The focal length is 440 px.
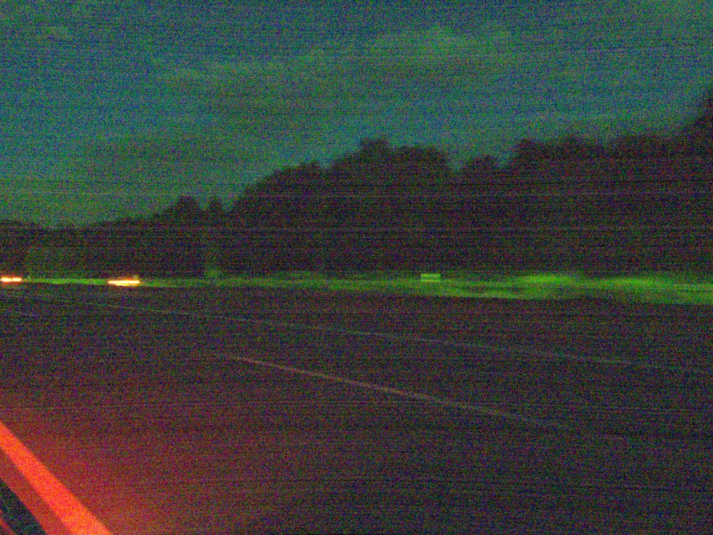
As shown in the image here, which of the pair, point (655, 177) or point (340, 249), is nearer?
point (655, 177)

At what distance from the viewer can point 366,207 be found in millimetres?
61770

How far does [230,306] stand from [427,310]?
8413 mm

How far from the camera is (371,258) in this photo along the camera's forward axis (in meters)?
65.4

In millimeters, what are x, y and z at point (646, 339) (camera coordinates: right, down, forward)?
(5071, 1213, 7875)

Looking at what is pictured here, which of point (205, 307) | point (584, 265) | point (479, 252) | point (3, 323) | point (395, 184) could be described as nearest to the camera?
point (3, 323)

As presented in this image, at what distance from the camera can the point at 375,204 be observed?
6280 cm

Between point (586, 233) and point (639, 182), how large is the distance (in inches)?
727

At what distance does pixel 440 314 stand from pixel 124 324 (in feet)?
29.8

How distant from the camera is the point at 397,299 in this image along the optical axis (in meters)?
11.6

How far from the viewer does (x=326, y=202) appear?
6996 centimetres

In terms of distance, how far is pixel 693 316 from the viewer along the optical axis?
759 centimetres

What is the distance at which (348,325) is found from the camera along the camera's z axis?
11.9 metres

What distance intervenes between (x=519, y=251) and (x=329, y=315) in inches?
1448

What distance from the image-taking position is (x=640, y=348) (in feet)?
25.8

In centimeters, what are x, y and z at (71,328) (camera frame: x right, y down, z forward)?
(-801, 166, 1233)

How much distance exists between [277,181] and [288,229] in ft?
27.5

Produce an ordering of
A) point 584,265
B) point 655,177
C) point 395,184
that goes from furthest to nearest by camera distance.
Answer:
point 395,184 > point 655,177 > point 584,265

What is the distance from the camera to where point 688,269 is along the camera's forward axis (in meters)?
27.5

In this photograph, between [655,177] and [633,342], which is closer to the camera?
[633,342]

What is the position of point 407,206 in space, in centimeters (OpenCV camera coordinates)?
(772, -908, 6828)

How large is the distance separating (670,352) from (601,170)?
43649 mm

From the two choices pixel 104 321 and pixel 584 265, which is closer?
pixel 104 321
